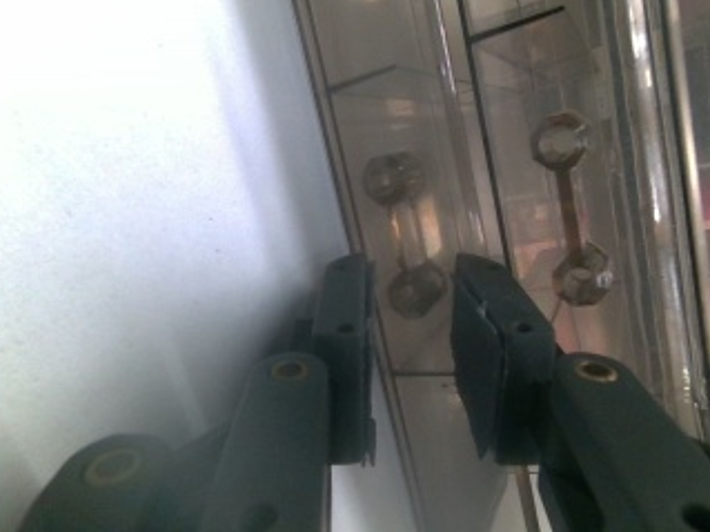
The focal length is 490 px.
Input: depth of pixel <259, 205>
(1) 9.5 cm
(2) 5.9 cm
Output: 1
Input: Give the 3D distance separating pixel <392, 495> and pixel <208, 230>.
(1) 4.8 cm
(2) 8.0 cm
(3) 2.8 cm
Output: 2
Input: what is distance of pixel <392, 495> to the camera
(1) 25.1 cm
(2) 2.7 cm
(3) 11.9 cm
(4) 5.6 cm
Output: 3
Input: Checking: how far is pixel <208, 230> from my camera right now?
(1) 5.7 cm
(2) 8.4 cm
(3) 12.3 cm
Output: 2
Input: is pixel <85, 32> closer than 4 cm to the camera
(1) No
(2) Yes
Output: 1
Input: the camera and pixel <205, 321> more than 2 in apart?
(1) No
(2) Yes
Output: 2
